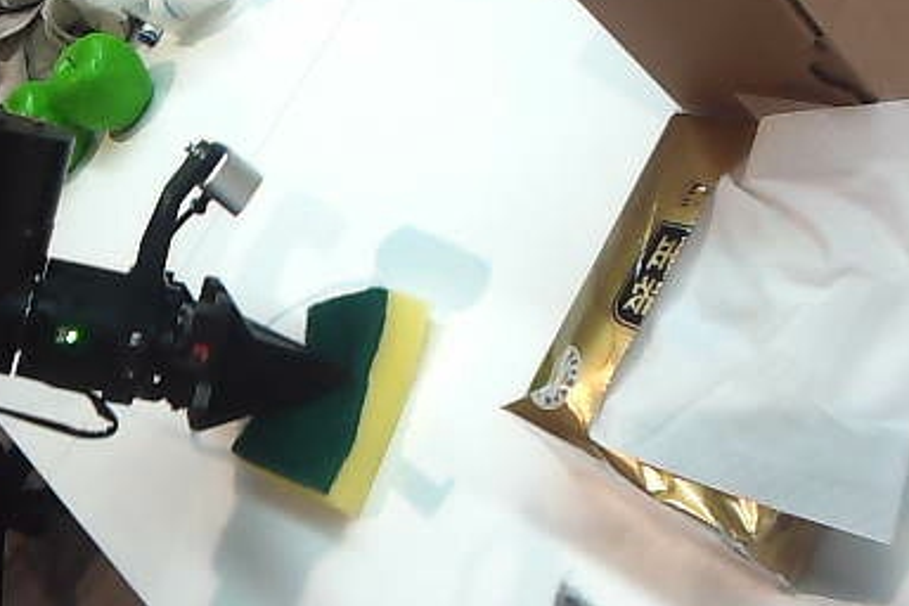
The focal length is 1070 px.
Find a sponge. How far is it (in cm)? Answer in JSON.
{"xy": [346, 391], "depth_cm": 51.2}
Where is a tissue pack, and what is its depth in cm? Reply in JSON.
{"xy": [756, 332], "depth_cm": 33.5}
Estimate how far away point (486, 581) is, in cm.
42.7
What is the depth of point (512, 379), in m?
0.47
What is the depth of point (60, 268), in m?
0.49
